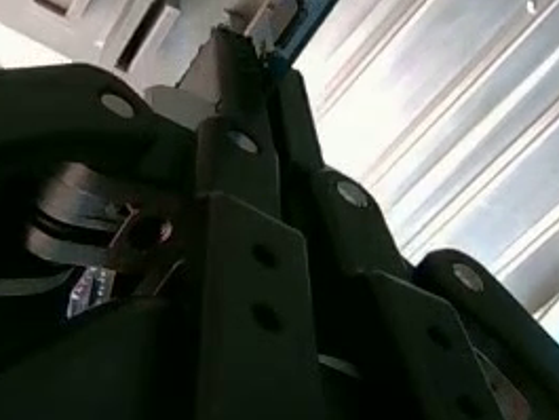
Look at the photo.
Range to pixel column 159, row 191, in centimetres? Roughly 11.8 centimetres from the viewpoint.
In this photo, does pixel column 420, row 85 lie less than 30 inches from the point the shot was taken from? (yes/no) Yes
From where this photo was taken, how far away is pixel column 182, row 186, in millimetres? Roughly 118 millimetres.
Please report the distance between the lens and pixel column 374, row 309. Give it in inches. Looks like 4.0 inches.
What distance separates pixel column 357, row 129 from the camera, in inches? Roughly 13.7 inches from the viewpoint.
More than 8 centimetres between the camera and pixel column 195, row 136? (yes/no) Yes
